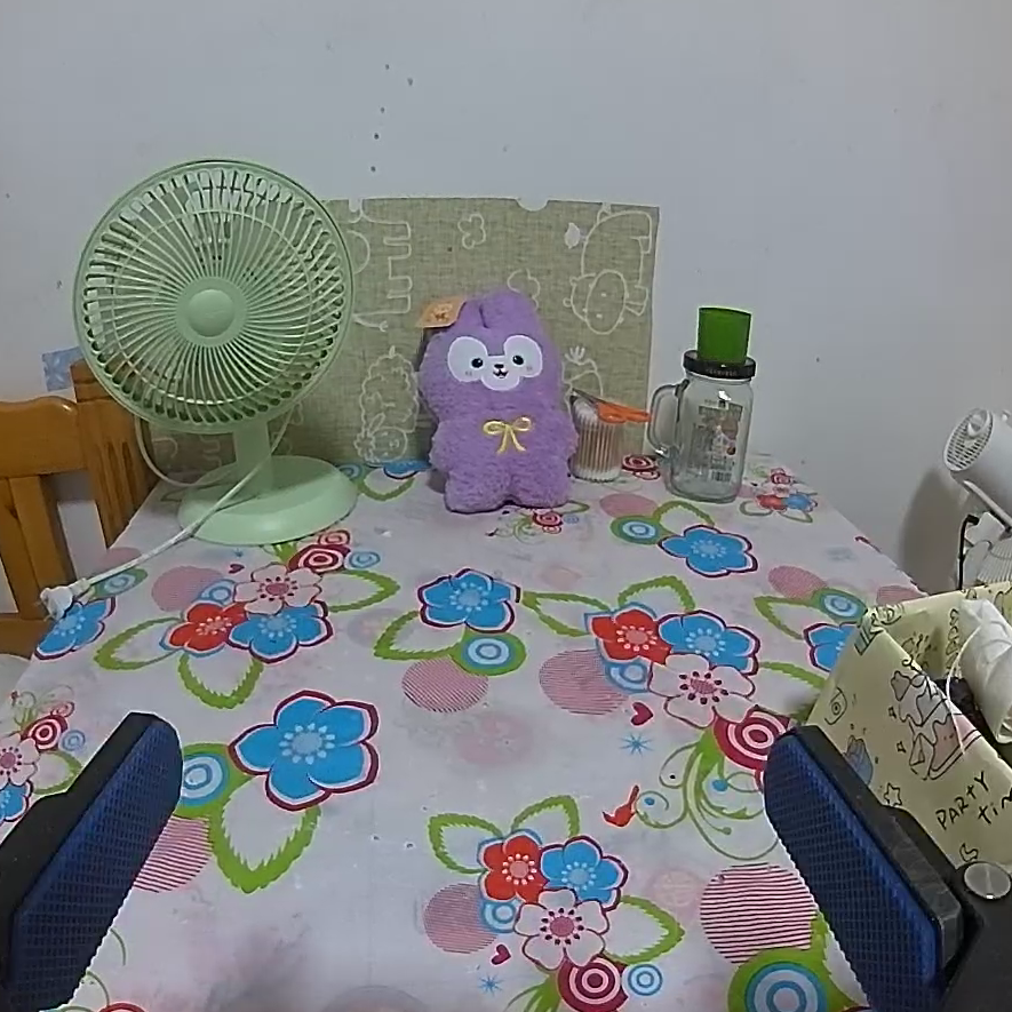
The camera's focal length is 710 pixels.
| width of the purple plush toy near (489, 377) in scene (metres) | 0.123 |
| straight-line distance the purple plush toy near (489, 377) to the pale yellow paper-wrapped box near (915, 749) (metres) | 0.481 |
